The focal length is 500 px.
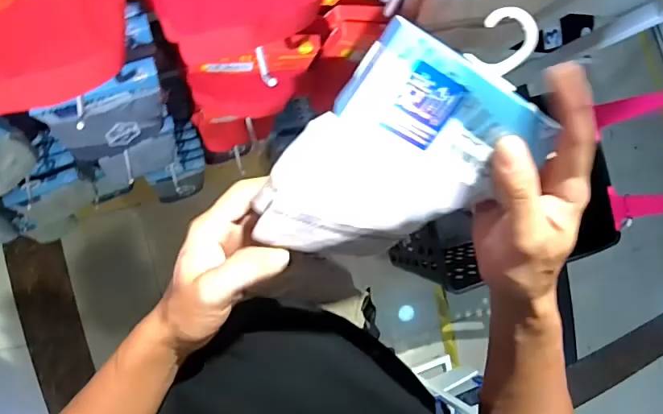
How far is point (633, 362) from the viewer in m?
2.061

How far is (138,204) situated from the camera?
55.99 inches

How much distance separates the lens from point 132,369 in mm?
322

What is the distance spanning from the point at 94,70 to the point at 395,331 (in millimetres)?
1501

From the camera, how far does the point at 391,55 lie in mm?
230

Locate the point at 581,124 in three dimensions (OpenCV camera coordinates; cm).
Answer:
(14.1, -4.7, 24.9)

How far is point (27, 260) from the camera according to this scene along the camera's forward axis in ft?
4.626

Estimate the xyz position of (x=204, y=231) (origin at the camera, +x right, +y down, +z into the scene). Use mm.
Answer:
(-88, 17, 334)

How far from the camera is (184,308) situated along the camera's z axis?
1.018ft

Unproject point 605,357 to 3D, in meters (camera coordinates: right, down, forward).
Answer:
(1.334, 0.692, 2.027)

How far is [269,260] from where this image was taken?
12.28 inches

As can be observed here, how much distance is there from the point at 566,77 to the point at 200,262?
10.04 inches

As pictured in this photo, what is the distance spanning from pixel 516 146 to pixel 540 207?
39 mm

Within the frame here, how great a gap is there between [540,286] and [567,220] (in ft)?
0.158

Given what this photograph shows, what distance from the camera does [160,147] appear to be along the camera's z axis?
772 mm

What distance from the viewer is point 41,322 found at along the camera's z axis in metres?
1.428
